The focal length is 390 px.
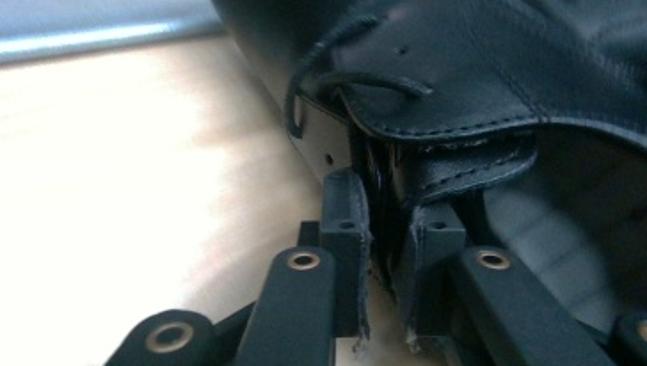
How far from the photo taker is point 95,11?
0.228 metres

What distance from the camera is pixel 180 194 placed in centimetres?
16.6

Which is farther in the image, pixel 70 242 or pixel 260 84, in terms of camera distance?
pixel 260 84

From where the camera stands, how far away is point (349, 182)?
9.6 centimetres

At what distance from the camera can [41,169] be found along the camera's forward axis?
6.37 inches

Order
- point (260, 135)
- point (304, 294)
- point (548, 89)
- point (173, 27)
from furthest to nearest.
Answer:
point (173, 27) > point (260, 135) > point (548, 89) > point (304, 294)

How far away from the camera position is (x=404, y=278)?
85 mm

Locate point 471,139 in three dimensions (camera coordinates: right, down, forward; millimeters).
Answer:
(32, -9, 81)

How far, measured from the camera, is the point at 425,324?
8.2 centimetres

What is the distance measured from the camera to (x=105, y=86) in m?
0.196

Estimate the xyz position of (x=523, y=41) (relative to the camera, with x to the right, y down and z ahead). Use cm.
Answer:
(5.1, -3.6, 9.6)

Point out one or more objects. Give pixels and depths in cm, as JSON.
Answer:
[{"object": "wooden table", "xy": [123, 196], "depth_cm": 16.1}, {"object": "black shoe", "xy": [496, 82], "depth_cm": 8.8}]

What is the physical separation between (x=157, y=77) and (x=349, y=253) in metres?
0.173

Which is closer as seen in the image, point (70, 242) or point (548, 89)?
point (548, 89)

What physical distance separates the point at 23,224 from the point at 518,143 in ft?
0.551

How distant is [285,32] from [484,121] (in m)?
0.084

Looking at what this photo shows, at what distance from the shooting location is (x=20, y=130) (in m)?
0.171

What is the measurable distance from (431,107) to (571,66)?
0.037 metres
